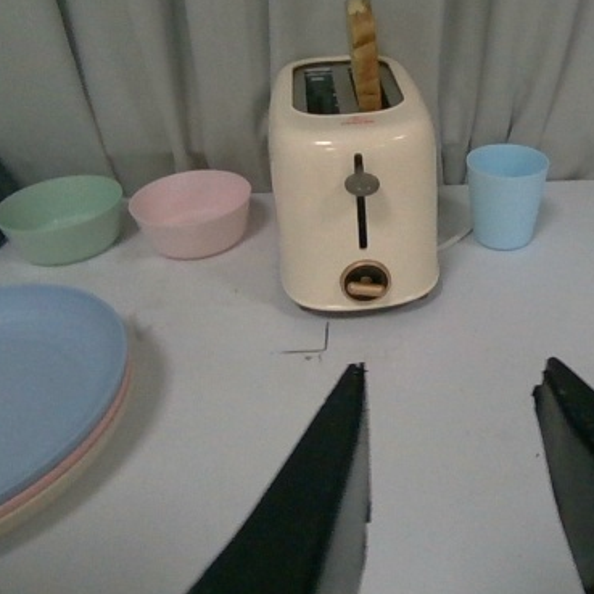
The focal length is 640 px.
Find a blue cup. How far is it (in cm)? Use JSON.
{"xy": [509, 195], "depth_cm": 57.6}
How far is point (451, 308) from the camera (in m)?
0.537
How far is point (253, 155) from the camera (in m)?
0.684
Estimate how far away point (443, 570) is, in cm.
34.3
